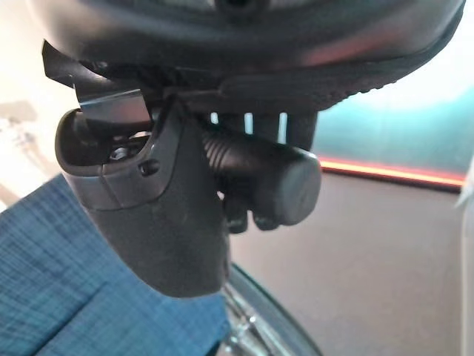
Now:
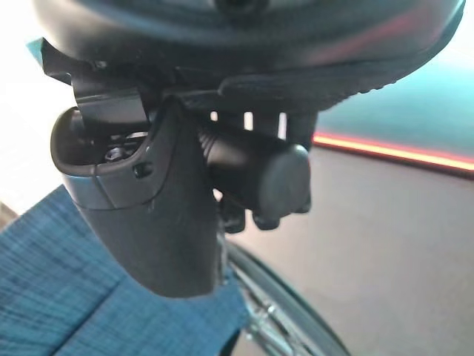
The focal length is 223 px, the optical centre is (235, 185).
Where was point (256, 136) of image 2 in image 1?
on the gripper
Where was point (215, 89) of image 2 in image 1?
on the gripper
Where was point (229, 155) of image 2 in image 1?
moved
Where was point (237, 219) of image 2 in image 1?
on the gripper
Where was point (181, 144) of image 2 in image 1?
on the gripper
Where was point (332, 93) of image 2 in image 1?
on the gripper
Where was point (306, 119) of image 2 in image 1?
on the gripper
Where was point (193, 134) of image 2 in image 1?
on the gripper
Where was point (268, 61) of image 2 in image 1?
on the gripper
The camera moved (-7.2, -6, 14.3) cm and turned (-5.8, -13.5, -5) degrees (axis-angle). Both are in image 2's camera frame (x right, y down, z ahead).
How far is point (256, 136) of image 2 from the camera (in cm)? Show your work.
In image 1: it moves with the camera, so can't triangulate
Depth ≈ 9.1 cm
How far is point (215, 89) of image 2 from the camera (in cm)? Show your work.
In image 1: it moves with the camera, so can't triangulate
Depth ≈ 5.9 cm
